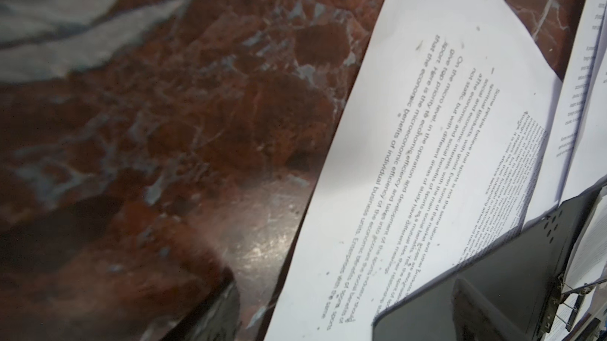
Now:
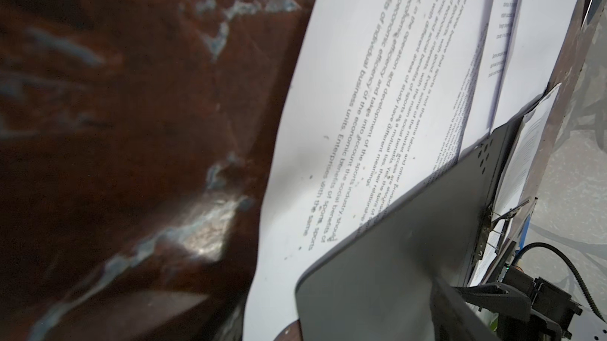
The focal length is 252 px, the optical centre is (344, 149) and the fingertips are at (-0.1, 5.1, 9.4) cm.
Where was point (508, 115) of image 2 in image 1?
[580, 188]
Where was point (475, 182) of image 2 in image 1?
[541, 251]
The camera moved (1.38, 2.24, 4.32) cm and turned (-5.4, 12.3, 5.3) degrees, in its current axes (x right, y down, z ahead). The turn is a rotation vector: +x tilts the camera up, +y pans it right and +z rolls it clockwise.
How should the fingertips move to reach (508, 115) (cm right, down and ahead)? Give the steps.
In image 1: (580, 188)
Lens distortion: small, but non-square pixels can throw off triangulation
Estimated depth ≈ 25.3 cm
Right of the camera ≈ 16.5 cm
Down from the camera ≈ -3.2 cm
Offset = (right, down, depth) - fingertips = (16.5, -3.2, 25.3) - (-0.1, 5.1, 9.4) = (16.6, -8.3, 15.9) cm
Would the fingertips close on that exact spot? no
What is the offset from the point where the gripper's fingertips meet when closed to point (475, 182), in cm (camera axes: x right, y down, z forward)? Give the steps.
In image 1: (541, 251)
Lens distortion: small, but non-square pixels can throw off triangulation
Estimated depth ≈ 24.3 cm
Right of the camera ≈ 12.7 cm
Down from the camera ≈ 3.0 cm
Offset = (right, down, depth) - fingertips = (12.7, 3.0, 24.3) - (-0.1, 5.1, 9.4) = (12.8, -2.1, 14.9) cm
Would the fingertips close on that exact spot? no
